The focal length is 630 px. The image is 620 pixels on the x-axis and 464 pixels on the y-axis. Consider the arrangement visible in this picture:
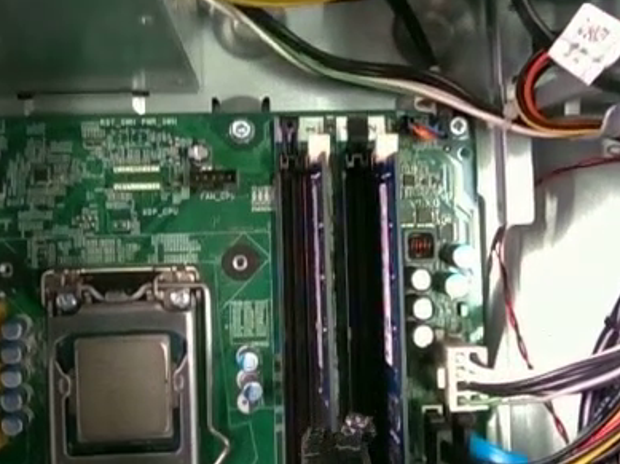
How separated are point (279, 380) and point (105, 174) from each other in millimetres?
88

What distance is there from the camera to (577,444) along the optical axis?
16.7 centimetres

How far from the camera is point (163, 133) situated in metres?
0.205

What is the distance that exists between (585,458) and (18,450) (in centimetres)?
16.8

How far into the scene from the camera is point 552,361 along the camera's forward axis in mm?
229

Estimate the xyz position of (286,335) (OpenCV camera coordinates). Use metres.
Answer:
(-0.008, 0.033, 0.205)

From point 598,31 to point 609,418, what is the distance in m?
0.098

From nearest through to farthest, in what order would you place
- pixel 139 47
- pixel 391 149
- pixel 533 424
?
pixel 139 47, pixel 391 149, pixel 533 424

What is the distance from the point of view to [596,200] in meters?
0.233

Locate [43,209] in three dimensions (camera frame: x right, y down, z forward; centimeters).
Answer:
(-8.6, -0.7, 20.2)

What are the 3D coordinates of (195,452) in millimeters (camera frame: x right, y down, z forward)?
(-36, 70, 201)

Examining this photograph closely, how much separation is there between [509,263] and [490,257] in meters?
0.010

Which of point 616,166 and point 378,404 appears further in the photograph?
point 616,166

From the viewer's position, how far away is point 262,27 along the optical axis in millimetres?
198

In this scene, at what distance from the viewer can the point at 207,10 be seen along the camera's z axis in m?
0.216

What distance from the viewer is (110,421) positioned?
7.78 inches

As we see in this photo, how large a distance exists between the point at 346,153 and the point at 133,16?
0.082 meters

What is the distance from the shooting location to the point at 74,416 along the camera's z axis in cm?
19.7

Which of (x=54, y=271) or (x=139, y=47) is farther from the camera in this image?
(x=54, y=271)

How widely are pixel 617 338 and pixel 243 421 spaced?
0.115 m

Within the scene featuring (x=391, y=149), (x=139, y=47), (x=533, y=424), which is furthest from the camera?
(x=533, y=424)

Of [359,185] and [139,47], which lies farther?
[359,185]

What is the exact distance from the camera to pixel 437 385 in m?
0.203
